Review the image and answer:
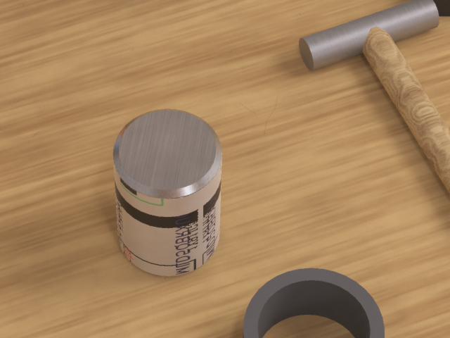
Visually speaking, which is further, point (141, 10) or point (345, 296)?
point (141, 10)

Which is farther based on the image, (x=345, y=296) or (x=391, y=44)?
(x=391, y=44)

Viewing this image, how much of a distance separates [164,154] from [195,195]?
3.6 cm

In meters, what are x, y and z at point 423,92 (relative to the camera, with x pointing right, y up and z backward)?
(0.151, 0.058, -1.289)

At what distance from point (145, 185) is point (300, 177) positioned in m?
0.177

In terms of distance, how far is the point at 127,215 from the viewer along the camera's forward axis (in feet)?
3.842

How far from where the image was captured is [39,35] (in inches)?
52.85

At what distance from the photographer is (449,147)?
4.125 feet

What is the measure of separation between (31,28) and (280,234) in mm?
272

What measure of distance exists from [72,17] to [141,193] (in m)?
0.267

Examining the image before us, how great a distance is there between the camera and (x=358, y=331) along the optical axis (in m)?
1.182

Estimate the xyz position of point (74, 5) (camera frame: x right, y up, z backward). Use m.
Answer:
(-0.121, 0.131, -1.360)

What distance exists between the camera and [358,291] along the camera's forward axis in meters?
1.161

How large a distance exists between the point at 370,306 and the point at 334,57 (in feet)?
0.795

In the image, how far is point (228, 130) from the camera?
50.93 inches

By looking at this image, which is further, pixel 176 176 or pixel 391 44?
pixel 391 44

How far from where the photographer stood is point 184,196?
1.133 metres

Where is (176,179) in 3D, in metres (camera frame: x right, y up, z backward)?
(-0.033, -0.007, -1.135)

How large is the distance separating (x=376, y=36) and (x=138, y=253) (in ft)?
0.875

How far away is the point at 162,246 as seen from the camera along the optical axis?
1181 mm

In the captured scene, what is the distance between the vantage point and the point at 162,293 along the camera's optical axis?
1212 millimetres
